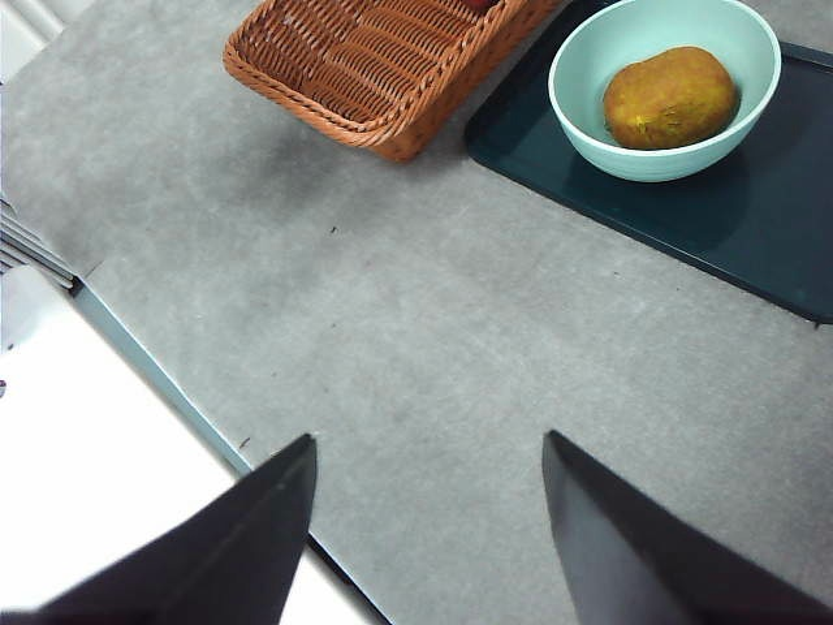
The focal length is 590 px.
If I poke the brown fruit on its right side, will it slide toward the centre of the photo? -> yes
Which side of the image, right or left, is farther from the teal bowl at <629, 31>? -> left
Holding the brown fruit still, which way must the gripper be shifted, left or right as the camera sees it, to end up at the brown fruit? -> right
